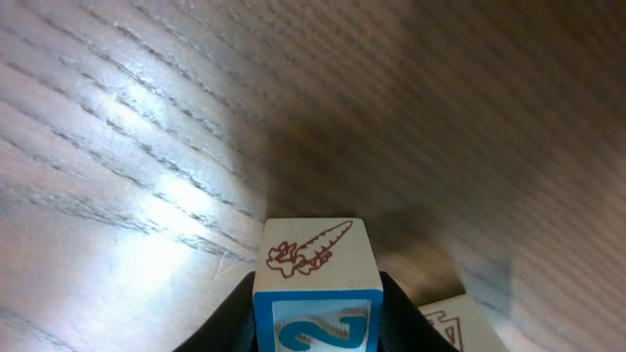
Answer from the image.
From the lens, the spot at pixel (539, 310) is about 4.9 in away.
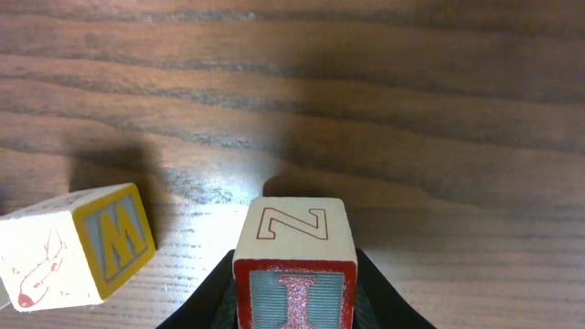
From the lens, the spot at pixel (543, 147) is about 3.5 in away.
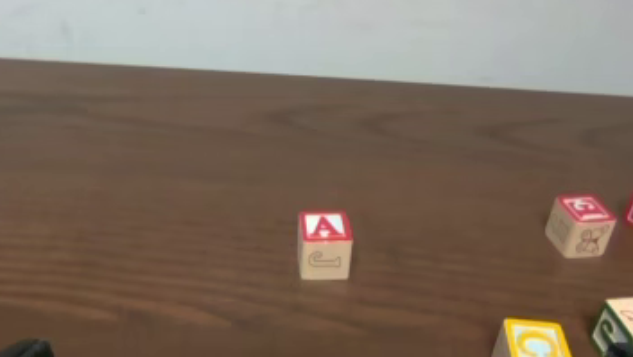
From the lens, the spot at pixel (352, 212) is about 16.5 in away.
